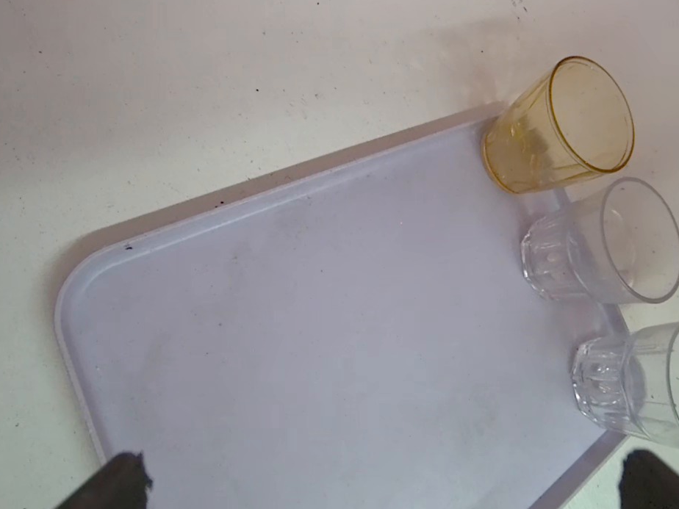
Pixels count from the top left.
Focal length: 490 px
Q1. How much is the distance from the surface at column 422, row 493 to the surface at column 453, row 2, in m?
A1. about 0.372 metres

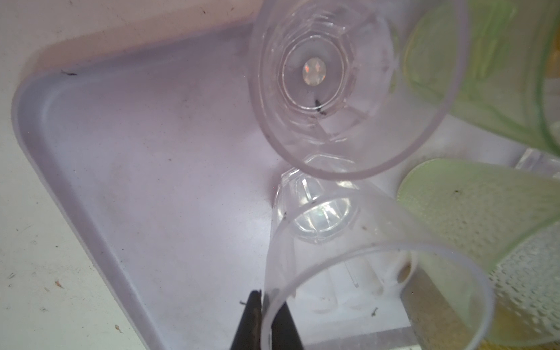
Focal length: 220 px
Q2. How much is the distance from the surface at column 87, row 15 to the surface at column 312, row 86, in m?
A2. about 0.127 metres

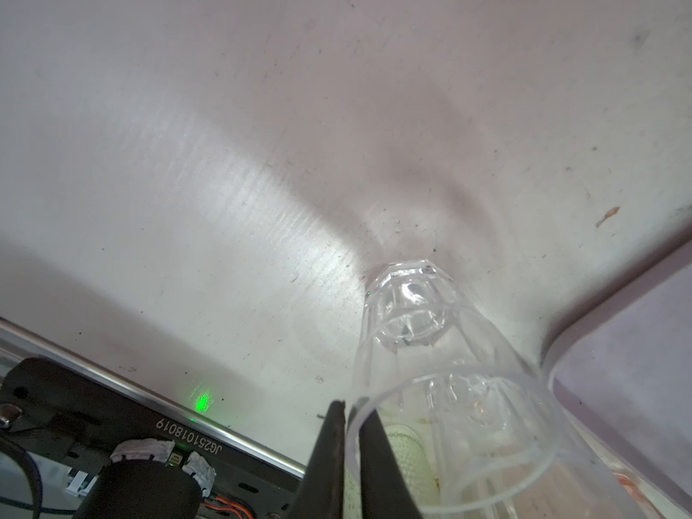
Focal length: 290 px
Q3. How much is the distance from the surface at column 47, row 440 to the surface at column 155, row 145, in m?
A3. about 0.187 metres

